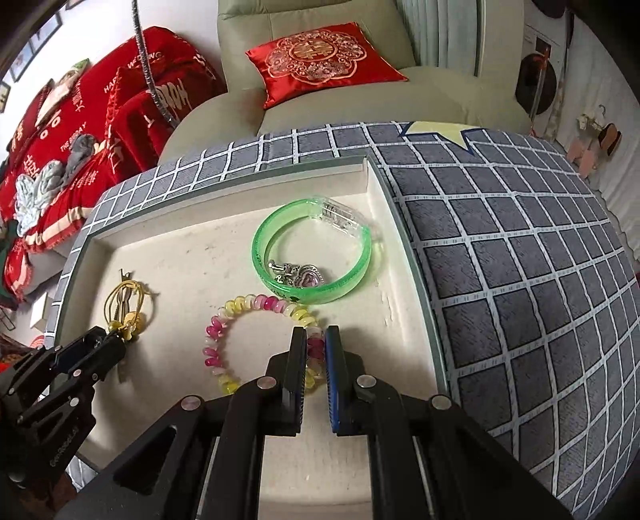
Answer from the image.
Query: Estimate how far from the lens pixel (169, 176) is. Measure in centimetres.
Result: Pixel (169, 176) has a depth from the camera of 26.1 cm.
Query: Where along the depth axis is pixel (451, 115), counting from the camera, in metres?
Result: From where the picture was taken, pixel (451, 115) is about 0.402 m away.
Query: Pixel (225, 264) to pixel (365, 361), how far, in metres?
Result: In the real scene, pixel (225, 264) and pixel (365, 361) are separated by 0.113 m, point to point.
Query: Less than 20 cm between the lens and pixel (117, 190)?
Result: no
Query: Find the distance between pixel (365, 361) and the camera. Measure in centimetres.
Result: The camera sees pixel (365, 361) at a depth of 12.3 cm.
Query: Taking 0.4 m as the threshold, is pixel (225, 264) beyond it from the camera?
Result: no
